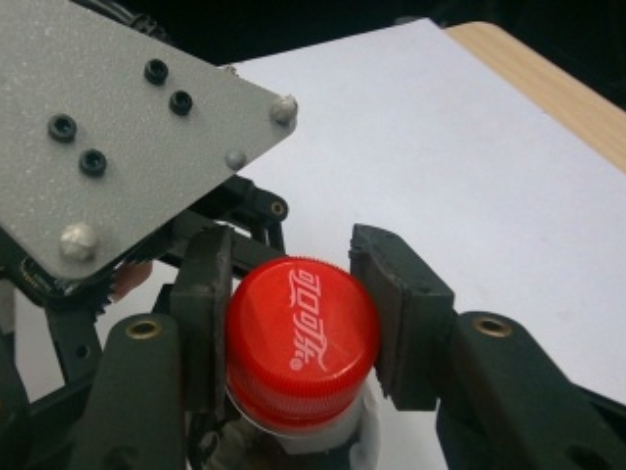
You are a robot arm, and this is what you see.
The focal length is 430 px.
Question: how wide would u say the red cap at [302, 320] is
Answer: 0.028 meters

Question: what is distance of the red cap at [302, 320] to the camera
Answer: 0.079 meters

